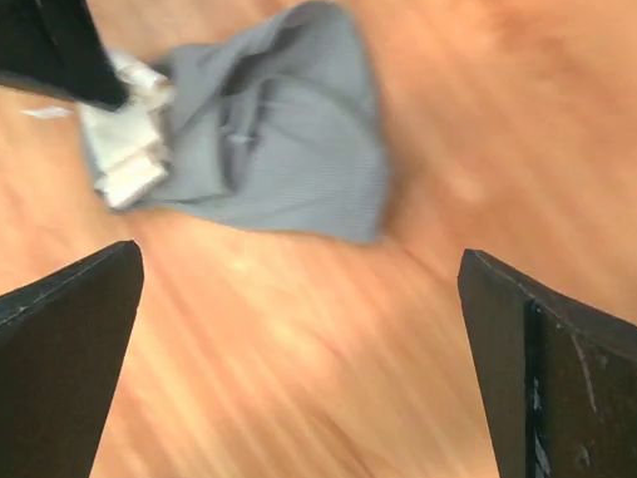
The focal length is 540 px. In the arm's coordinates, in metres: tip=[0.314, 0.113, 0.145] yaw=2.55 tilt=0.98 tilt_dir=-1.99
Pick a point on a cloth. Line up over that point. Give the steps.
Cloth: pixel (279, 152)
Spot straight below the gripper: (379, 246)
Error right in the image ~ -0.053 m
Error up in the image ~ 0.051 m
Image right, in the arm's axes = (cos(yaw), sin(yaw)) = (cos(2.55), sin(2.55)) = (-0.830, 0.558)
Image up, in the arm's axes = (-sin(yaw), cos(yaw)) = (-0.558, -0.830)
Move = error right * image right + error up * image up = -0.053 * (-0.830, 0.558) + 0.051 * (-0.558, -0.830) = (0.016, -0.072) m
New position = tip + move = (0.314, 0.113) + (0.016, -0.072) = (0.330, 0.041) m
Length of the move = sqrt(0.016**2 + (-0.072)**2) = 0.074 m
Lined up to begin with (within 0.02 m)? 0.074 >= 0.02, so no
